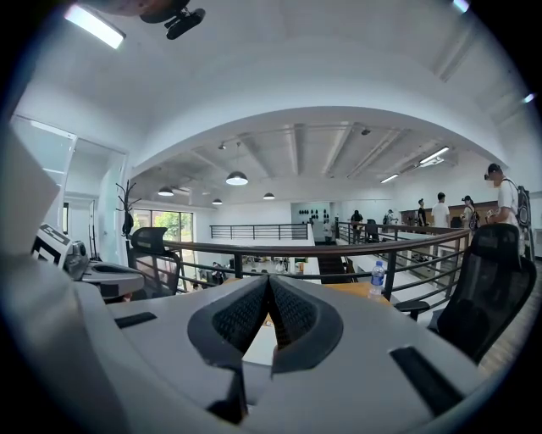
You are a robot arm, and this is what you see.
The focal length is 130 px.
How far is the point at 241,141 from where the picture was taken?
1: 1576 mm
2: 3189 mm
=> 2
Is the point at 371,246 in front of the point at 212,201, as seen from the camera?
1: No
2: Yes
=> 2
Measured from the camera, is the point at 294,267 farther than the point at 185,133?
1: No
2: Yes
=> 2
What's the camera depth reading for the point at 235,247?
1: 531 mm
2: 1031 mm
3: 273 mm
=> 2
